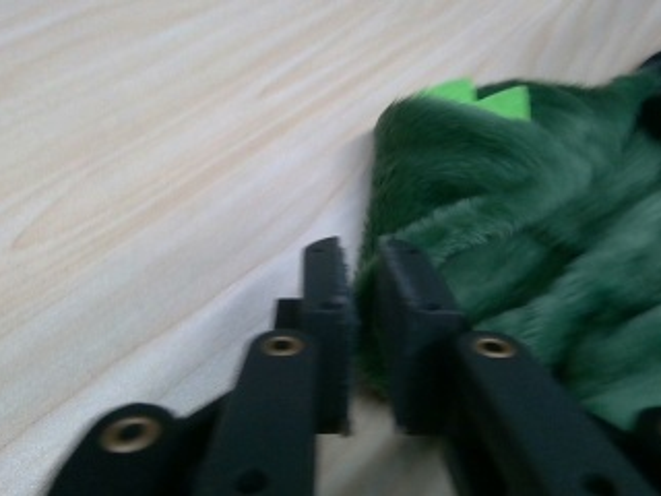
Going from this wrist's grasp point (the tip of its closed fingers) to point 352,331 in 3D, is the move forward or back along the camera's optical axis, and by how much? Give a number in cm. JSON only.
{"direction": "back", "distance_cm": 3.1}

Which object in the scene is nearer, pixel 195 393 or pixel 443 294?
pixel 443 294

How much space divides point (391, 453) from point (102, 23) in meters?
0.207

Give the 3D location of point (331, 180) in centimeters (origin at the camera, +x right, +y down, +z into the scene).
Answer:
(0.0, -2.3, 15.5)

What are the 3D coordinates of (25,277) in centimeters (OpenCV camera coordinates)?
(-8.7, 0.9, 12.6)

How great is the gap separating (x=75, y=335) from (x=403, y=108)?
0.375 feet

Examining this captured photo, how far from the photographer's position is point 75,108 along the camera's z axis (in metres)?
0.164

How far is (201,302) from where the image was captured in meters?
0.126

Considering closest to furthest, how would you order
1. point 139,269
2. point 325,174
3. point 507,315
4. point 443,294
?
point 443,294 < point 507,315 < point 139,269 < point 325,174

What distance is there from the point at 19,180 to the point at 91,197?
0.026 metres

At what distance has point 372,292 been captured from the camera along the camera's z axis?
0.102m

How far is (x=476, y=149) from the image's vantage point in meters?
0.118

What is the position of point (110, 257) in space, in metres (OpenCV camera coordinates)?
(-0.066, 0.003, 0.132)

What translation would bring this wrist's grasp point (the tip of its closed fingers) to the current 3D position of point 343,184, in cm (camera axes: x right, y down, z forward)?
(-0.2, -2.9, 4.1)

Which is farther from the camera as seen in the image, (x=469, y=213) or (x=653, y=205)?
(x=653, y=205)

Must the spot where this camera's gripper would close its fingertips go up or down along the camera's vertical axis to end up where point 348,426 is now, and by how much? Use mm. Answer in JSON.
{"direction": "down", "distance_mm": 25}

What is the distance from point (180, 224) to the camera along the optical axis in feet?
0.460

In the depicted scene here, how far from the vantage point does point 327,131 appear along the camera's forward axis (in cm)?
16.9

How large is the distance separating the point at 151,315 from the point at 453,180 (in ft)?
0.293

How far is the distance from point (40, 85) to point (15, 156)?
37 millimetres

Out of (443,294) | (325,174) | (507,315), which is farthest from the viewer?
(325,174)

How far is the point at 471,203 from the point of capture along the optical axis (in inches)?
4.36

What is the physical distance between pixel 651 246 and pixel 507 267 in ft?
0.168

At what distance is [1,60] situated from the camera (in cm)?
17.5

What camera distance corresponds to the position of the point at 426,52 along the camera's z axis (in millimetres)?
201

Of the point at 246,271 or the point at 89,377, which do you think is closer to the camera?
the point at 89,377

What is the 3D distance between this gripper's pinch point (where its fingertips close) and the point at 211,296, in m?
0.044
